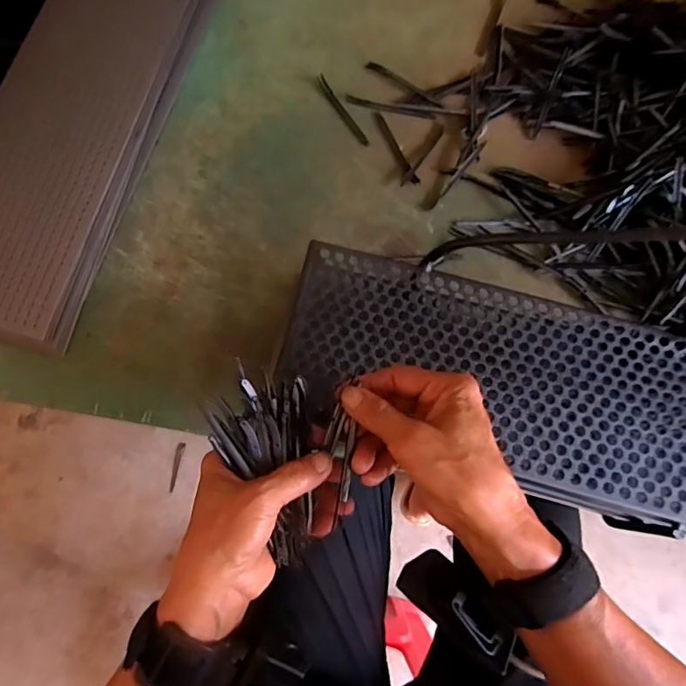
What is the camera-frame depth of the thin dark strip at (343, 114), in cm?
53.6
